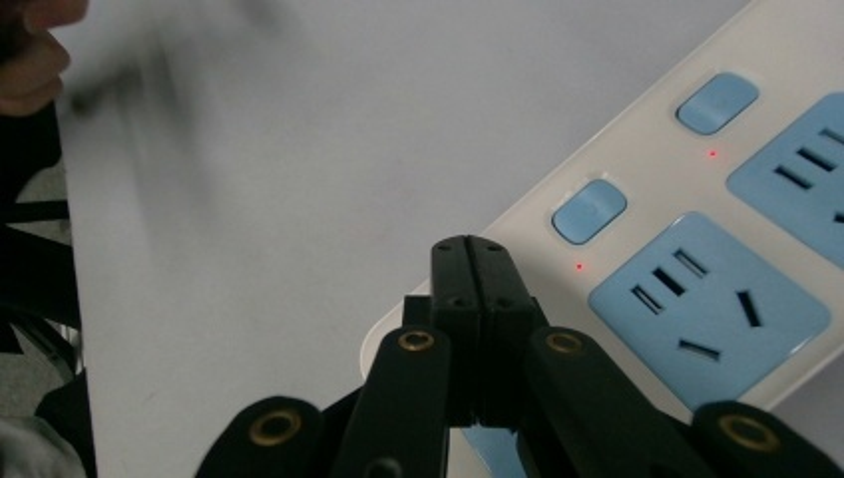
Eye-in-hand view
what depth is the blue socket at
1) 4.5 cm
2) 9.5 cm
2) 9.5 cm
Check the length of the blue button.
1.8 cm
To pick up the blue button, how wide is it across?
1.1 cm
